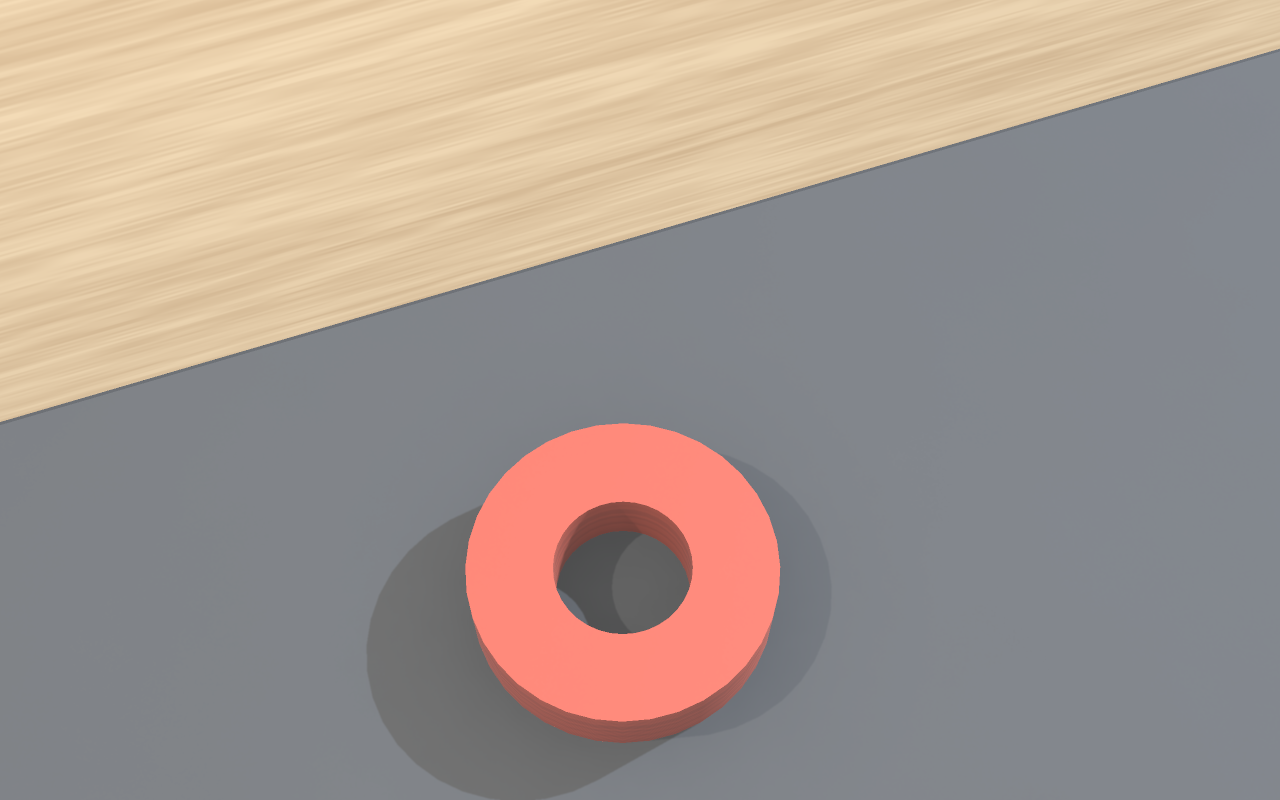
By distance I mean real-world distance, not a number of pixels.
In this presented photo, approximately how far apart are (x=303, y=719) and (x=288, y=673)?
0.039 feet

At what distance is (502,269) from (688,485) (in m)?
0.64

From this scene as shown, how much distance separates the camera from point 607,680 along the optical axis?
1.274 feet

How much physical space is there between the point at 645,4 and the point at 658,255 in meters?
0.43

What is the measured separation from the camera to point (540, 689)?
0.39 meters

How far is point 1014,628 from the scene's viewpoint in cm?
41.4

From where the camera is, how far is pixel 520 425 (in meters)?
0.44

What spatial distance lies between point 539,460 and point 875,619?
0.289 feet

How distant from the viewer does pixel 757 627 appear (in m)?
0.39

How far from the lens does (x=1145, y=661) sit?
16.17 inches

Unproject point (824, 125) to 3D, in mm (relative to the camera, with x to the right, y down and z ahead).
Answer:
(107, -159, 1015)

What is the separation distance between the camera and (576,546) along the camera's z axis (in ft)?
1.38

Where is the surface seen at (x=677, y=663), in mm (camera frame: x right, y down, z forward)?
(8, 59, 390)

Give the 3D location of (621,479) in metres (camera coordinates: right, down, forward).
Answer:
(-0.004, 0.019, 0.409)

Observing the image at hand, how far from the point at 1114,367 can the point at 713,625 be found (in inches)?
5.08

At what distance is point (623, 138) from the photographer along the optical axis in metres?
0.96

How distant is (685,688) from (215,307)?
2.110 feet

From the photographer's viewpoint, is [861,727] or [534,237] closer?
[861,727]

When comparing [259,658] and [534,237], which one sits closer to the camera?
[259,658]

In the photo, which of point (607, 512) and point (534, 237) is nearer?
point (607, 512)

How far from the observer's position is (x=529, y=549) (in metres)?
0.40
